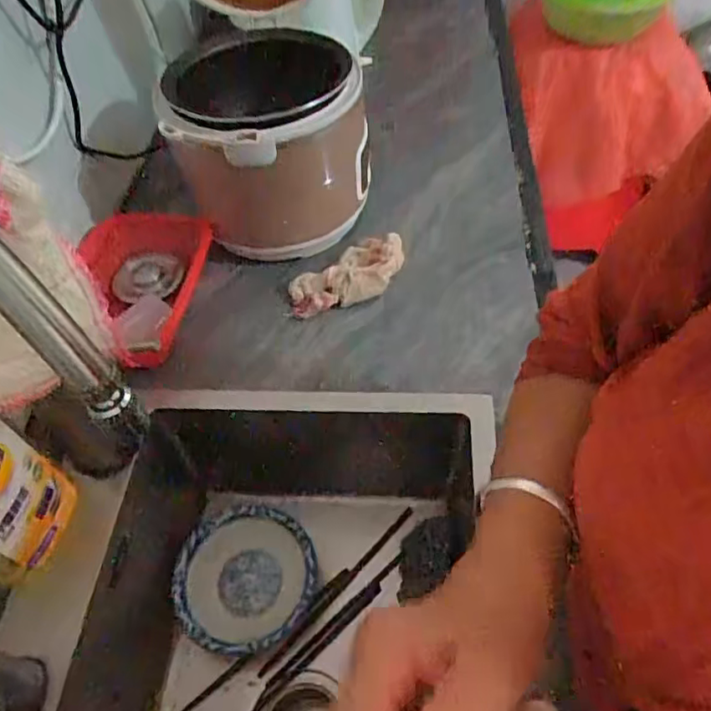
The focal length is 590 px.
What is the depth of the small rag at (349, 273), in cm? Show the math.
Endpoints: (291, 304), (404, 253)
True span ≈ 14.6 cm
Span in pixels = √((404 − 291)² + (304 − 253)²) = 124 px
Distance from the camera = focal length × true span ÷ span in pixels = 590 × 14.6 ÷ 124 = 69.5 cm
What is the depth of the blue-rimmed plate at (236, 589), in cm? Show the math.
Endpoints: (243, 504), (243, 657)
True span ≈ 17.3 cm
Span in pixels = 657 − 504 = 153 px
Distance from the camera = focal length × true span ÷ span in pixels = 590 × 17.3 ÷ 153 = 66.7 cm
